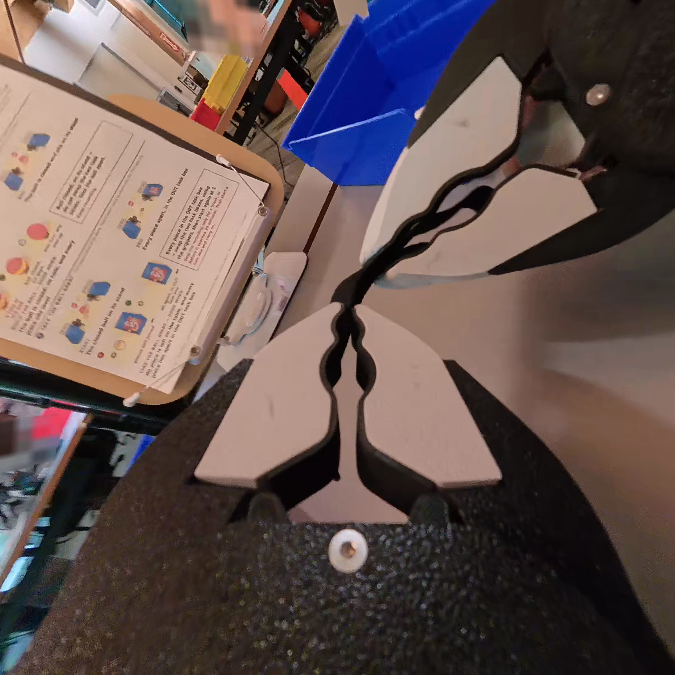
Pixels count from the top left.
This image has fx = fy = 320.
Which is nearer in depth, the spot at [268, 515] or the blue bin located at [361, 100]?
The spot at [268, 515].
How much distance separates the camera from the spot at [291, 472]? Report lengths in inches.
About 2.6 in.
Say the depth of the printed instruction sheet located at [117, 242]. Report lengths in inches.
About 14.7 in.
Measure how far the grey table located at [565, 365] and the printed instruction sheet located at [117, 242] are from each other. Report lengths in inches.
About 17.8 in.
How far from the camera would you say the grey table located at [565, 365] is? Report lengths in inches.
About 7.4 in.
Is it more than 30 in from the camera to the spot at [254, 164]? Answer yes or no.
No.
